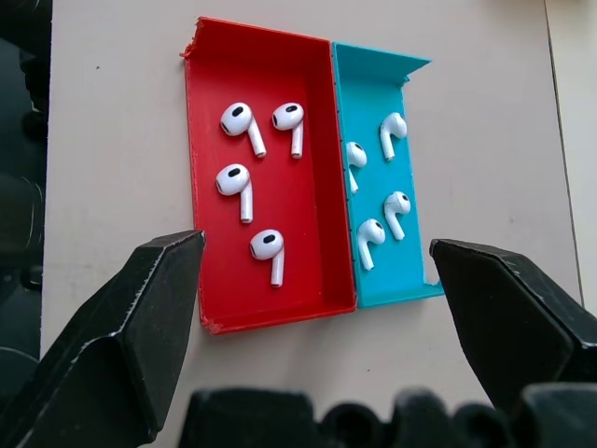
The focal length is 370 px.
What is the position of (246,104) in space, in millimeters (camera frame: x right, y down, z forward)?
(-26, -66, 204)

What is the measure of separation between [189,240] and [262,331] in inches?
4.54

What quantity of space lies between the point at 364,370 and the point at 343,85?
17.4 centimetres

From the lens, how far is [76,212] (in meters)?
0.17

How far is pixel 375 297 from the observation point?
20.9cm

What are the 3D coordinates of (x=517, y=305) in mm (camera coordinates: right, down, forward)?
(42, 15, 68)

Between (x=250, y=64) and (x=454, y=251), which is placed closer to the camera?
(x=454, y=251)

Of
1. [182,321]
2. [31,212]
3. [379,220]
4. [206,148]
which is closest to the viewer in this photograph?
[182,321]

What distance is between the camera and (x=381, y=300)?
19.6 centimetres

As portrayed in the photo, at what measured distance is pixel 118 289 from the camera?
65 mm

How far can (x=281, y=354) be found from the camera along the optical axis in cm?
19.6

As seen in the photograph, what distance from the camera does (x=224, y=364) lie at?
183 mm

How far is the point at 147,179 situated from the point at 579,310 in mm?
175

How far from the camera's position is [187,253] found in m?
0.09

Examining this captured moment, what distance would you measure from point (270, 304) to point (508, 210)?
0.676 ft

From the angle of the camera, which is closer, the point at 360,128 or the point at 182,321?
the point at 182,321

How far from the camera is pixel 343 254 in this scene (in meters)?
0.19

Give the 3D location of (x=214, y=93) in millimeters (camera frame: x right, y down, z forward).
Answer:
(-43, -70, 198)

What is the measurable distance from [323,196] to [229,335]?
0.293ft

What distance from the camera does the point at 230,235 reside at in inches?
7.52

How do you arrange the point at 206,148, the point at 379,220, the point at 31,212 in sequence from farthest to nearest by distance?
1. the point at 31,212
2. the point at 379,220
3. the point at 206,148

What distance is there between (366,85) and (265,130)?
0.08 meters

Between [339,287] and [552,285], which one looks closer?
[552,285]
